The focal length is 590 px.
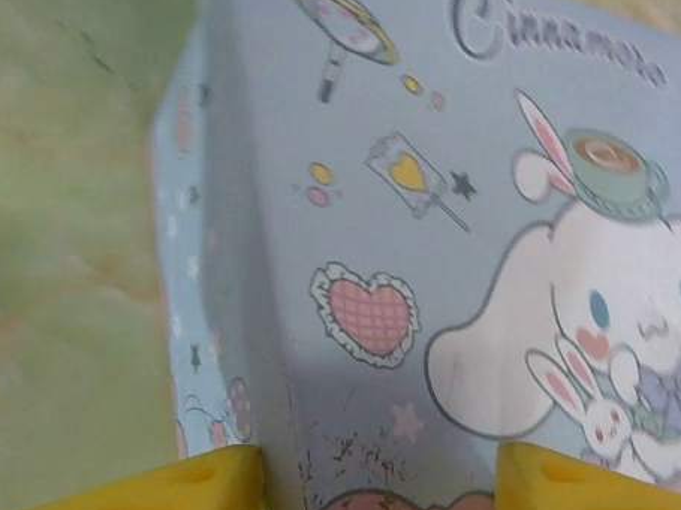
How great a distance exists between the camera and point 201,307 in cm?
12.4

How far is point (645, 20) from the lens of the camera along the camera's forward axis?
34.4 centimetres

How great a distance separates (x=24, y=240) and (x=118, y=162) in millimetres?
32

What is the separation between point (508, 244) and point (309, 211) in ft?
0.136

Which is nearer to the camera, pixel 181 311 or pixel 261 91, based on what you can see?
pixel 261 91

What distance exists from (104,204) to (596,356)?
123 millimetres

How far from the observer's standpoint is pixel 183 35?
181mm

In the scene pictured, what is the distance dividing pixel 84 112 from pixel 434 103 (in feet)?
0.320

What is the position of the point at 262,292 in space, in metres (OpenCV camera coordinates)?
(-0.012, 0.006, 0.091)

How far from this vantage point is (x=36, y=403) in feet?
0.433

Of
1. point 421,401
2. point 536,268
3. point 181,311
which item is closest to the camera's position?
point 421,401

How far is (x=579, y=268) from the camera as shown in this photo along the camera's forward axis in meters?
0.120

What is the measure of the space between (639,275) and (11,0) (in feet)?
0.569

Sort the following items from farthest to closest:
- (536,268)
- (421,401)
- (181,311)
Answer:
(181,311) > (536,268) > (421,401)

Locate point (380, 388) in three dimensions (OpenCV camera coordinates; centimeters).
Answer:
(0.6, 2.0, 8.9)

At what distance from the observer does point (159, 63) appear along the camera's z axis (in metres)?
0.174

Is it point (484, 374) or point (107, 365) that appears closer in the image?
point (484, 374)

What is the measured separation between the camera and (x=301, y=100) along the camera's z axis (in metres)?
0.099

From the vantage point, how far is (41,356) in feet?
0.444

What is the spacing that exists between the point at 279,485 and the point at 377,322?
1.11 inches

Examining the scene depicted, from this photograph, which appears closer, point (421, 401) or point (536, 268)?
point (421, 401)

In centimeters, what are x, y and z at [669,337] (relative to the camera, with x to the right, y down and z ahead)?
(7.4, 1.8, 12.7)

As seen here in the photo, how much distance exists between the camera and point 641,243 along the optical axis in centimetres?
13.3
